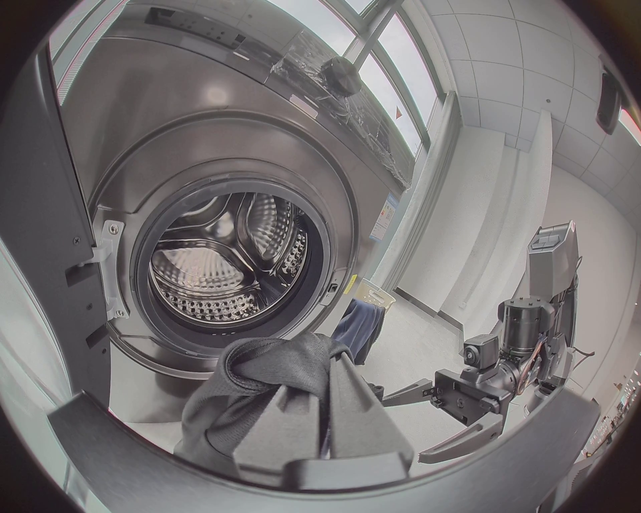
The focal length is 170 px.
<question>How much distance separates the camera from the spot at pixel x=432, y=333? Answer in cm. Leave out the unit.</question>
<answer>151.0</answer>
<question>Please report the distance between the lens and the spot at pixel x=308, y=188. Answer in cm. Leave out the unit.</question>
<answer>24.4</answer>
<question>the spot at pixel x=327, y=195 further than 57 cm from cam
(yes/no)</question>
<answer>no</answer>
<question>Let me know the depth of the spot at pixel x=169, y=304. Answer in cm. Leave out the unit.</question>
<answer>24.1</answer>
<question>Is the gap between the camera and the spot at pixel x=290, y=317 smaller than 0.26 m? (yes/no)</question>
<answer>no</answer>
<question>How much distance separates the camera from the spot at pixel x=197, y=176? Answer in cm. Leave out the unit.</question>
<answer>14.9</answer>
